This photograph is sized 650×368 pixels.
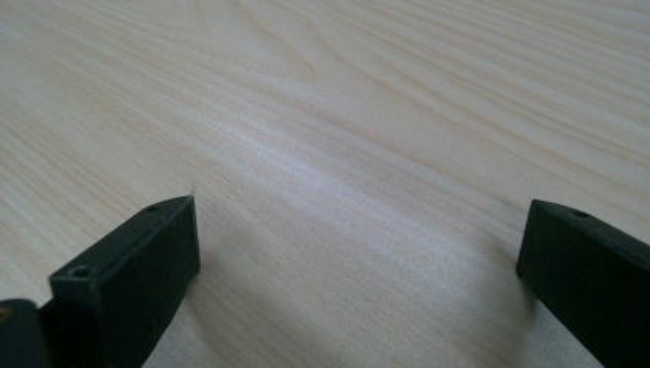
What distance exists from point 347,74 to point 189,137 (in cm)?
6.4

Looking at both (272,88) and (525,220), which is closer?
(525,220)

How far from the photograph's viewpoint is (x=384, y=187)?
109 mm

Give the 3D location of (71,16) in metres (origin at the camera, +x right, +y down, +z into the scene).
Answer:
(-0.113, -0.075, 0.148)

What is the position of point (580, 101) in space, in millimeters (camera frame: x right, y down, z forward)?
(97, -31, 125)

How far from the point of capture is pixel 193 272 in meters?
0.09

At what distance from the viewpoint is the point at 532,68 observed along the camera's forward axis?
0.13m

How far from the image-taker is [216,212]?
0.10 m

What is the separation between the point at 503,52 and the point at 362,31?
2.34 inches

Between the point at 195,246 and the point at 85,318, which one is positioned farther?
the point at 195,246

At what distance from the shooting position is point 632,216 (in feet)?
0.34

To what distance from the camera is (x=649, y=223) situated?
10.2 centimetres

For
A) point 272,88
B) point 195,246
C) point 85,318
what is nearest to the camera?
point 85,318

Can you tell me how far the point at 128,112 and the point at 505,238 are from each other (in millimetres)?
136

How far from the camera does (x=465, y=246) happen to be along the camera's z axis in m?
0.10

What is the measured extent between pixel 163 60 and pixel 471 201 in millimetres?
129

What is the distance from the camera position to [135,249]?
0.200 ft
